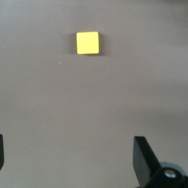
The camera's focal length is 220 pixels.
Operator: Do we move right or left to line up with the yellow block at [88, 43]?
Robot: right
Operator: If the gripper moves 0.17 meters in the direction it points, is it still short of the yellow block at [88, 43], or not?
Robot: yes
